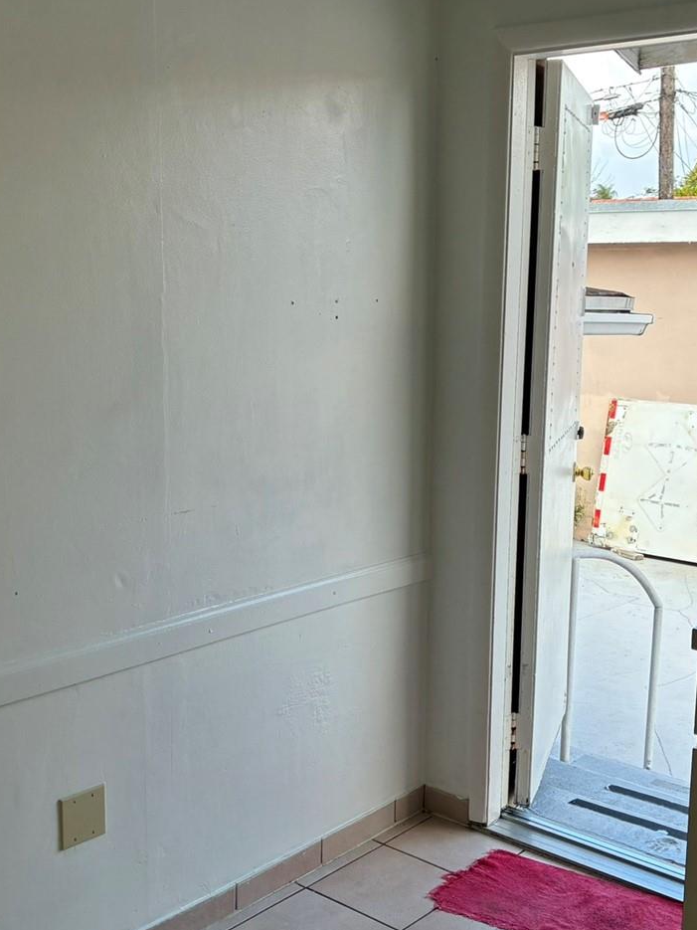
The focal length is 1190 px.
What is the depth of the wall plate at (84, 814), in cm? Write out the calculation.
Opposite edges: (104, 786), (61, 851)
Real size ≈ 16.6 cm
Apparent size = √((104 - 61)² + (851 - 786)²) = 78 px
Depth = focal length · real size / apparent size = 1190 · 16.6 / 78 = 253.3 cm
